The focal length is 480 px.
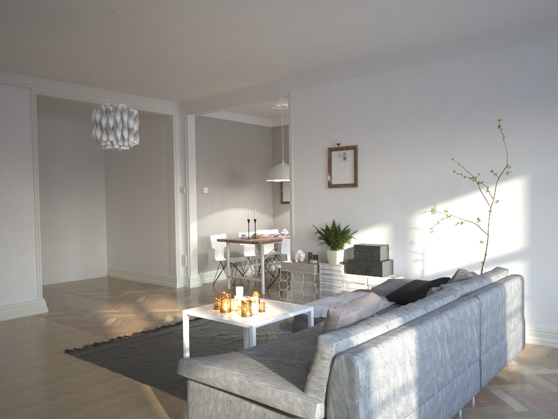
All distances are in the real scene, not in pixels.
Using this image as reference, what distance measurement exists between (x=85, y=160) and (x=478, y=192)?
254 inches

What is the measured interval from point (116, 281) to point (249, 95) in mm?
3921

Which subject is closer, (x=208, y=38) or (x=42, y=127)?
(x=208, y=38)

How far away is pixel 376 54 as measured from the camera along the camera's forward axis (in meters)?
4.96

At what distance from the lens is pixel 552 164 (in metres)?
4.18

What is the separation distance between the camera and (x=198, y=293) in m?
6.86

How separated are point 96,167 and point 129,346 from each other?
16.0ft

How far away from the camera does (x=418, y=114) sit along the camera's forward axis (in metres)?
4.94

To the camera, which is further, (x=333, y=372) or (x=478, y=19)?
(x=478, y=19)

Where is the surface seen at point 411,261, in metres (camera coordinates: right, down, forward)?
(1.38, 0.46, 5.05)

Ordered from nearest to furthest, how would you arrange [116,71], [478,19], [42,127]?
1. [478,19]
2. [116,71]
3. [42,127]

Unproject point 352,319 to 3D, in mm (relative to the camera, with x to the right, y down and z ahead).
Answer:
(354, 489, 2314)

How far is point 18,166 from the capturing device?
560 centimetres

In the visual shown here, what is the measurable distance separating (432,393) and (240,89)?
4.89m

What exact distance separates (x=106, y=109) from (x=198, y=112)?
11.3ft

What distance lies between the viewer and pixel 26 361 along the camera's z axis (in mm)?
4031

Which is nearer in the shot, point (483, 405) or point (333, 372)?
point (333, 372)

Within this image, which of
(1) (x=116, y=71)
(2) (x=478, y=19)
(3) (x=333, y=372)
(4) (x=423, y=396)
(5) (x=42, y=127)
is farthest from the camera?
(5) (x=42, y=127)

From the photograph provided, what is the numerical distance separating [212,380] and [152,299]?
4347 millimetres

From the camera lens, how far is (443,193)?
4.80 metres

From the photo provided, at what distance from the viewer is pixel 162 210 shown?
7.53 meters

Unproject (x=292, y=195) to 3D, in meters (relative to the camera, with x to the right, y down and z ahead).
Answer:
(0.17, -0.27, 6.02)

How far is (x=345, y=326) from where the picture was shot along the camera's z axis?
2.30 m
